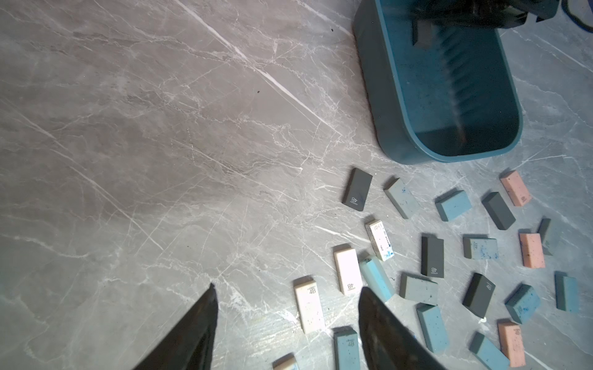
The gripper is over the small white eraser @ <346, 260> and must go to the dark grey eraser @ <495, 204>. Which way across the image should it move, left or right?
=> right
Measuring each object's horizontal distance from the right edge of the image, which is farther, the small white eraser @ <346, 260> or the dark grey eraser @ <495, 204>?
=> the small white eraser
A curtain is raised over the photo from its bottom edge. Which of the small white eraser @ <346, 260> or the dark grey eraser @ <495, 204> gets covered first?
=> the small white eraser
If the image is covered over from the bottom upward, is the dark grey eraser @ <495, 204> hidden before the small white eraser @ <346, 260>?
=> no
